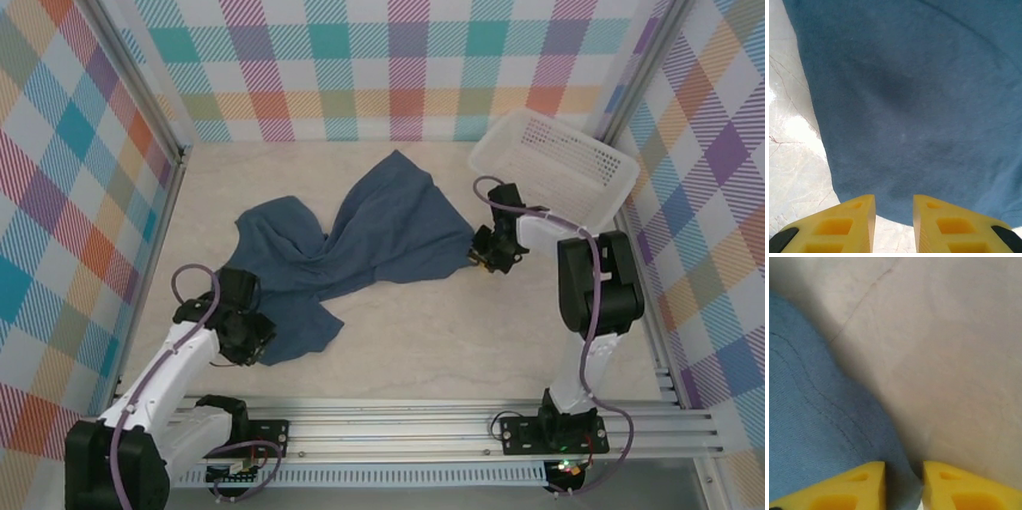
Query: Tell me how far into the scene the bare desk at pixel [998, 336] sits, measured from the camera. (in meters)
Result: I'd say 0.07 m.
Query: At what distance from the camera does pixel [917, 314] appear? (in meters)
Result: The camera is 0.07 m from pixel [917, 314].
Query: Compute the depth of pixel [904, 509] in camera coordinates. (in meters)
Result: Depth: 0.09 m.
